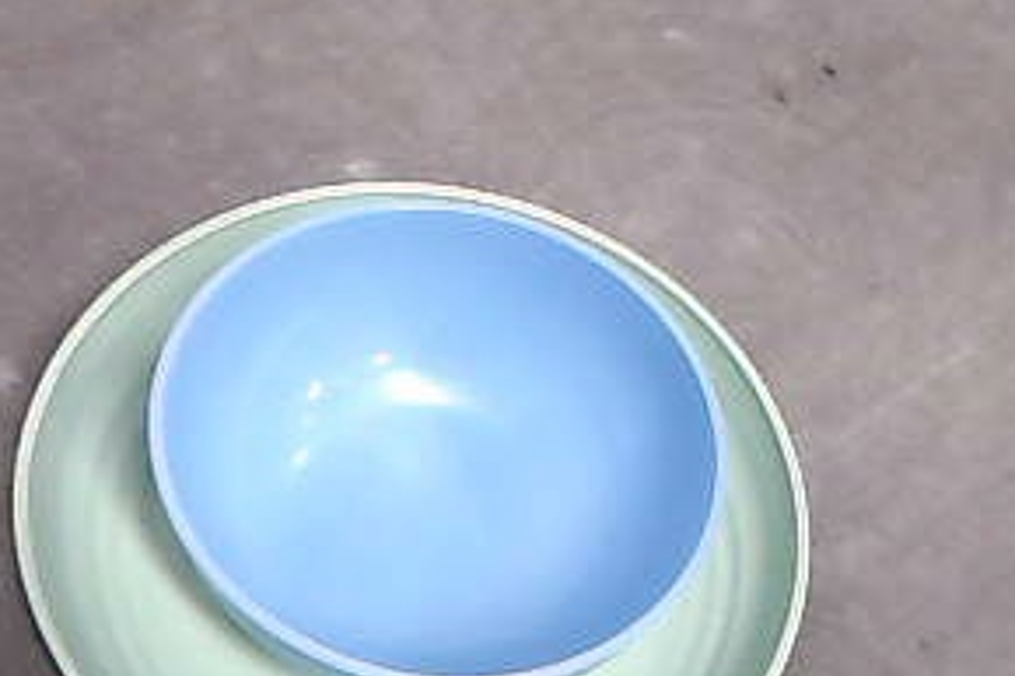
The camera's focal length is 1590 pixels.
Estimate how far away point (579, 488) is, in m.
0.424
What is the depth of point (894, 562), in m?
0.455
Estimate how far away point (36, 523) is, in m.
0.384
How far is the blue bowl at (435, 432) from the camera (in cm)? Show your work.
Actual span ≈ 14.1 cm
Opposite edges: (152, 448), (719, 448)
Span in the image = 719 - 152 = 567 px
Depth = focal length · actual span / span in the image = 1590 · 14.1 / 567 = 39.5 cm
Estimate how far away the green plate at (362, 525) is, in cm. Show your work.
Actual span ≈ 20.4 cm
Opposite edges: (15, 525), (806, 525)
Span in the image = 806 - 15 = 791 px
Depth = focal length · actual span / span in the image = 1590 · 20.4 / 791 = 41.0 cm
